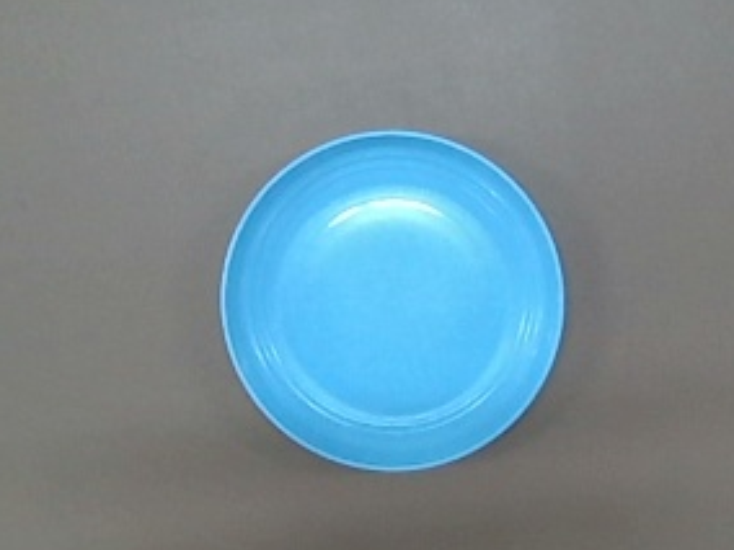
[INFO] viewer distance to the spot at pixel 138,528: 61.5 cm
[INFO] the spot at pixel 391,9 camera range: 58.5 cm
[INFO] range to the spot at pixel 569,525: 60.3 cm
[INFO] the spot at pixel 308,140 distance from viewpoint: 59.3 cm
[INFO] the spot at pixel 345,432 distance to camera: 58.9 cm
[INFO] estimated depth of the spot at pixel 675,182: 58.6 cm
